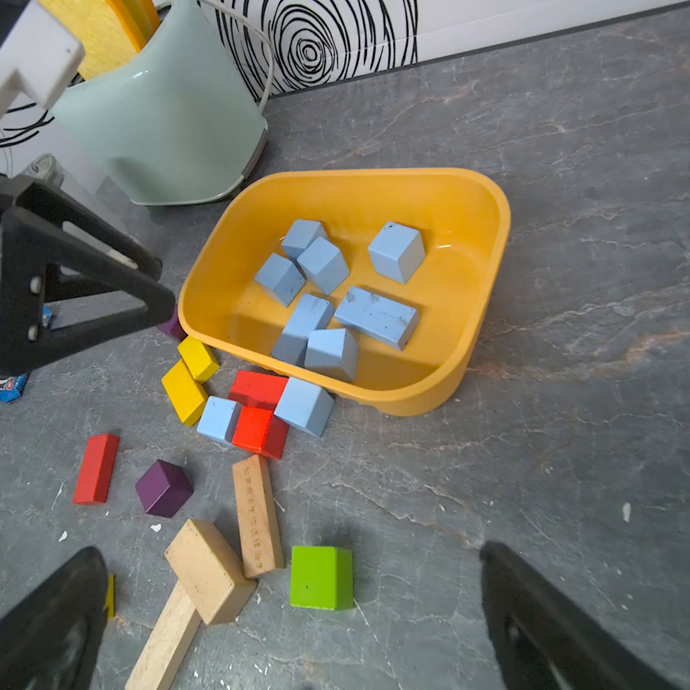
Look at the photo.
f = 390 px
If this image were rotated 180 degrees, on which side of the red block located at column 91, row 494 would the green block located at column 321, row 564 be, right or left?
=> left
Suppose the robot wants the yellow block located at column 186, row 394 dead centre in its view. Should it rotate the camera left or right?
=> left
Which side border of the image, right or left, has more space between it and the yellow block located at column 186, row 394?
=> right
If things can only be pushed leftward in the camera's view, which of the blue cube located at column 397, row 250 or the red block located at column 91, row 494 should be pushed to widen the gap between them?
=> the red block
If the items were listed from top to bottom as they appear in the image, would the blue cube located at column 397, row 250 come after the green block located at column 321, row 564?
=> no
